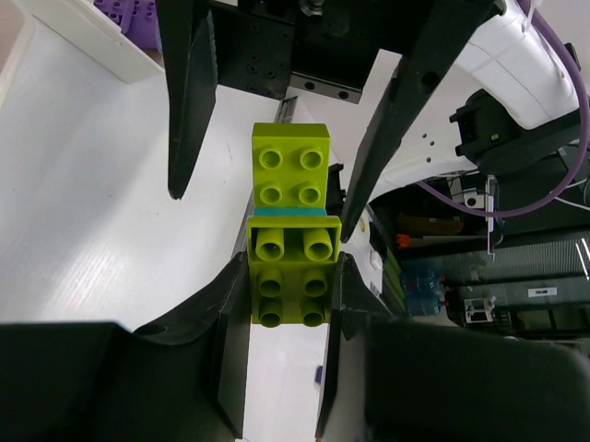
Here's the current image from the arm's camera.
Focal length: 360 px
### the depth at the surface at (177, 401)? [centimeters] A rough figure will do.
6 cm.

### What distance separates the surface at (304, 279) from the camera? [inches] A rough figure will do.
5 in.

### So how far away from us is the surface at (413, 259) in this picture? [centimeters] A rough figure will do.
431 cm.

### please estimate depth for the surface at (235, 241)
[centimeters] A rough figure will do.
55 cm.

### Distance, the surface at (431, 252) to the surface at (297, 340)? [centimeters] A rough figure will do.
394 cm.

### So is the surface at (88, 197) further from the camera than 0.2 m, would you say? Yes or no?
Yes.

